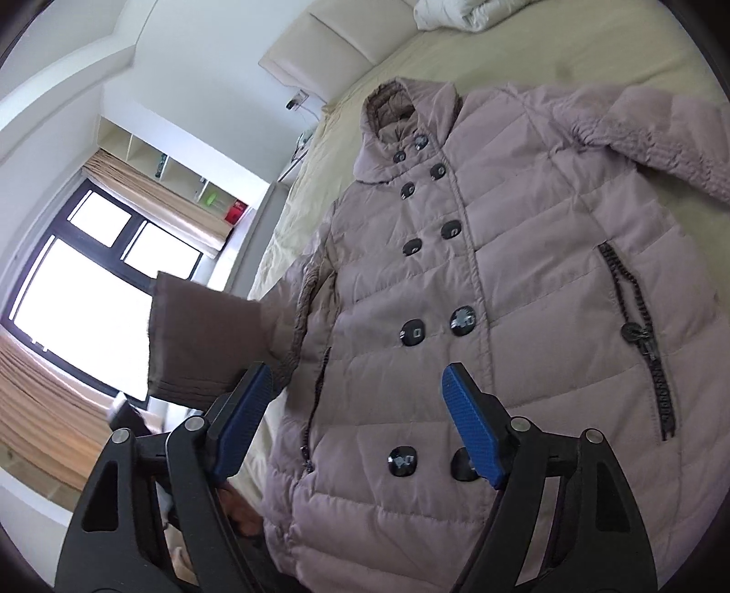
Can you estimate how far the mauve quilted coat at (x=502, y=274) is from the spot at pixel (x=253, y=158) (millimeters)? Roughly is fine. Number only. 2308
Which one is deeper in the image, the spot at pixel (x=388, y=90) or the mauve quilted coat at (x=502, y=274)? spot at pixel (x=388, y=90)
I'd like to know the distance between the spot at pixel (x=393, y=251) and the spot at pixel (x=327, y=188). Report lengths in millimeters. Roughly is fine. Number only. 458
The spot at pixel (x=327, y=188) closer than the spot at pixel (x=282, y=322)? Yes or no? no
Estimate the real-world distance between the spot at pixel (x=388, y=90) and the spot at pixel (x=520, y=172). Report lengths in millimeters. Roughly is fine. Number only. 500
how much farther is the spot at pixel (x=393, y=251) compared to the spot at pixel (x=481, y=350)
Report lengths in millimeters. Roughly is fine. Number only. 153
